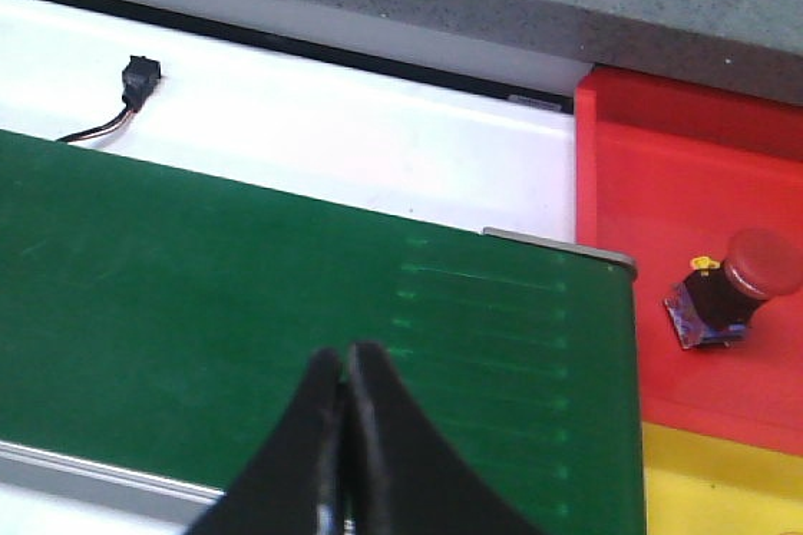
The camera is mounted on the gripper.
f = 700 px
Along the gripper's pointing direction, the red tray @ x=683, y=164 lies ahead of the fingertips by 36.6 cm.
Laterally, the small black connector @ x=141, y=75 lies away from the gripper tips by 13.6 cm left.
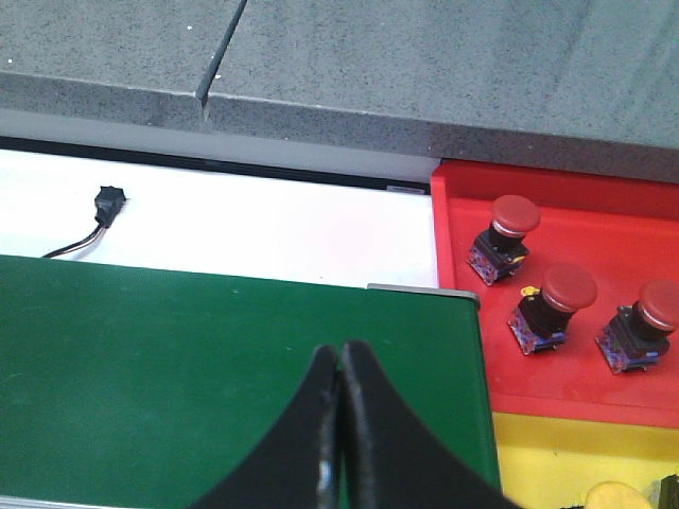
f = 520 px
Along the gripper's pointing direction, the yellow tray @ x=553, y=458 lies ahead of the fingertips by 18.3 cm.
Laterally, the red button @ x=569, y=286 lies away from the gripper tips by 15.9 cm right.
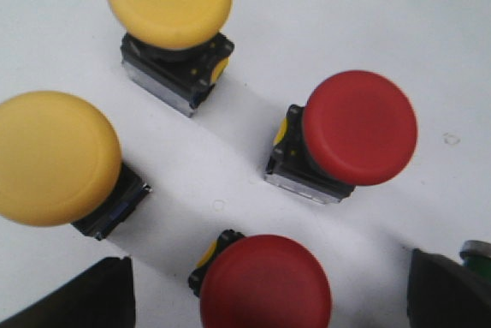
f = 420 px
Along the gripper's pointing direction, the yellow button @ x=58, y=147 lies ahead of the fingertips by 1.6 cm.
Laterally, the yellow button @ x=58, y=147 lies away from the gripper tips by 5.7 cm left.
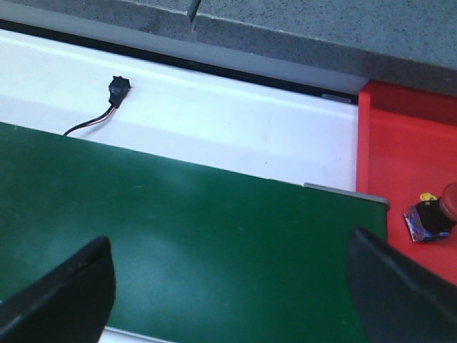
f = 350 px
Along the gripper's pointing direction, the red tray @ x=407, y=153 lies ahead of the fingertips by 30.0 cm.
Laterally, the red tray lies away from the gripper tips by 21.6 cm right.
